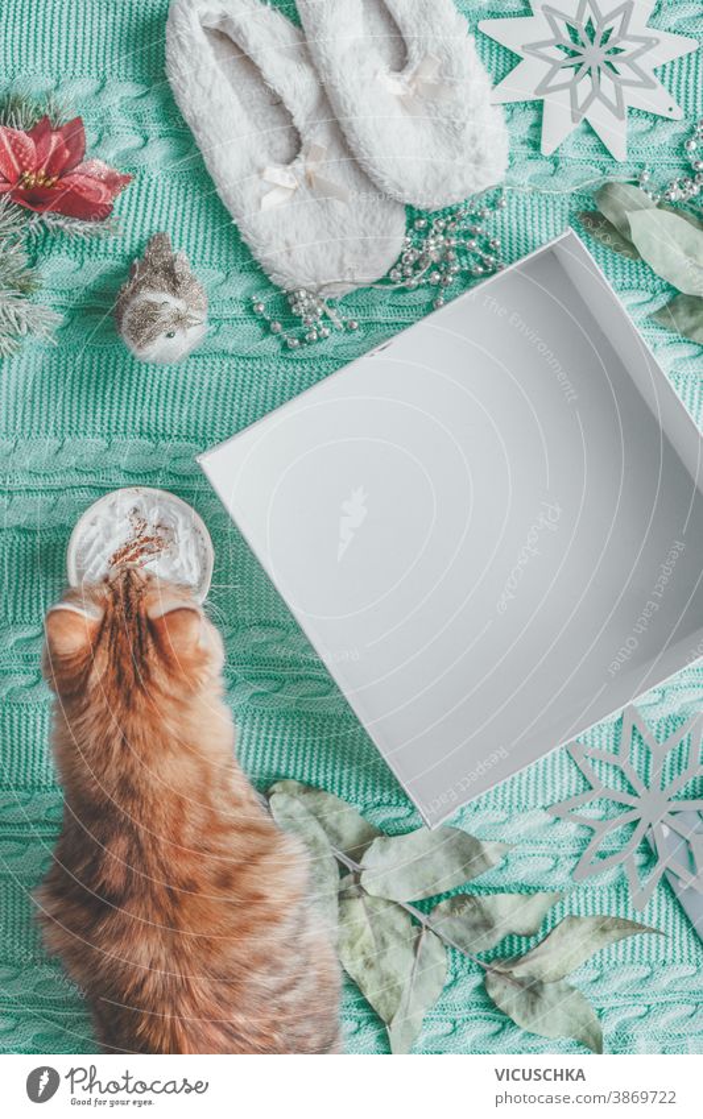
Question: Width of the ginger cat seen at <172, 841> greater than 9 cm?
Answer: Yes

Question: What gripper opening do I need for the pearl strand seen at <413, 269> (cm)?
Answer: Something like 5.8 cm.

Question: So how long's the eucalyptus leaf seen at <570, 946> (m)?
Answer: Roughly 0.116 m.

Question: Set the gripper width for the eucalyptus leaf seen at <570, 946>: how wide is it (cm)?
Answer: Probably around 3.6 cm.

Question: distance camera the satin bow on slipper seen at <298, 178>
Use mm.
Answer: 884 mm from the camera.

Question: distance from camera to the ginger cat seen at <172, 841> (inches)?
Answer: The ginger cat seen at <172, 841> sits about 31.9 in away.

